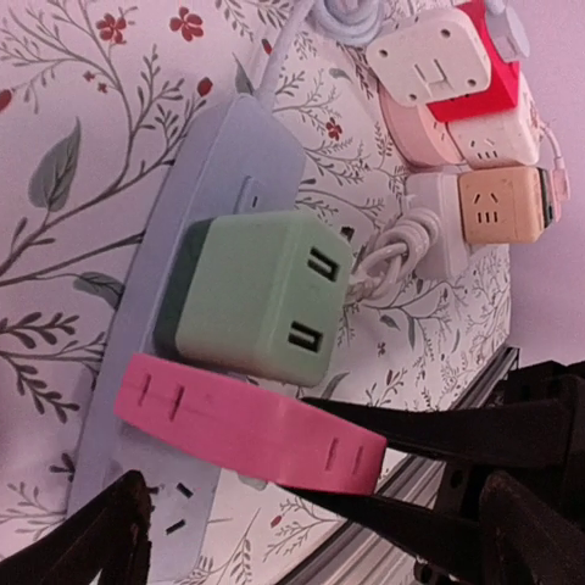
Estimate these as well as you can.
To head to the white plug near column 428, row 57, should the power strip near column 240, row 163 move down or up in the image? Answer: up
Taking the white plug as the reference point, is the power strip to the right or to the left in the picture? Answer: left
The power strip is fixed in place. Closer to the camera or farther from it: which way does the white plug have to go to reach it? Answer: closer
